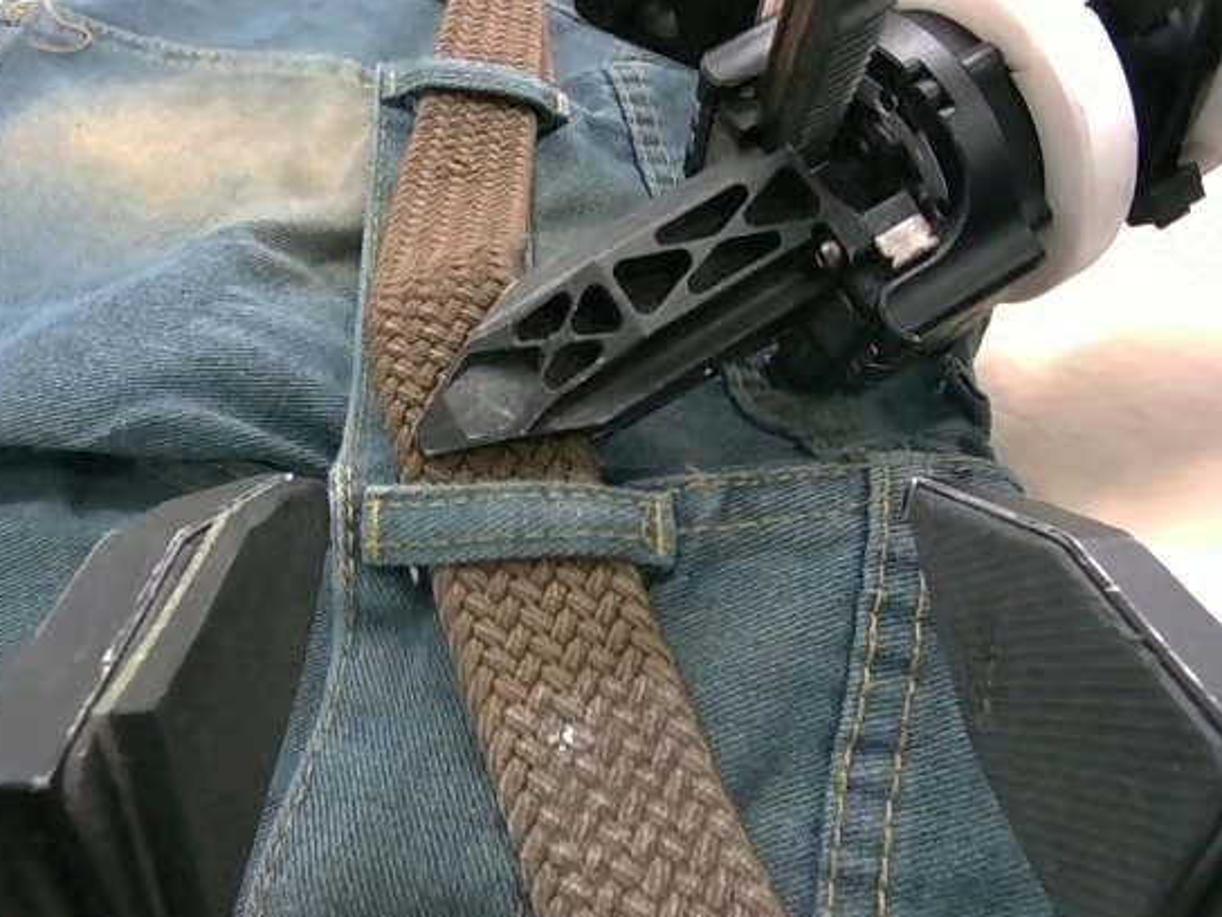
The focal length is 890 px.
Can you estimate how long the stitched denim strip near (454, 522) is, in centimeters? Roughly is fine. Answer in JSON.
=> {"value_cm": 4}
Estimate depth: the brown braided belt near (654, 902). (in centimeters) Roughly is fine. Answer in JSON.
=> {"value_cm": 10}
